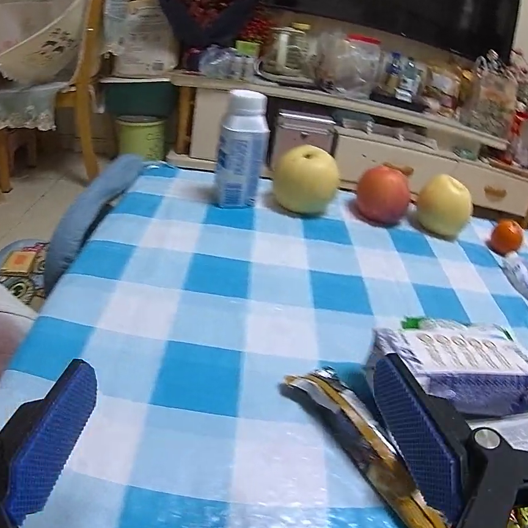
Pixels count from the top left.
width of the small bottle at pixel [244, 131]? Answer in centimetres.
Approximately 5.3 cm.
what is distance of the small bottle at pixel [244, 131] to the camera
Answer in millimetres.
385 mm from the camera.
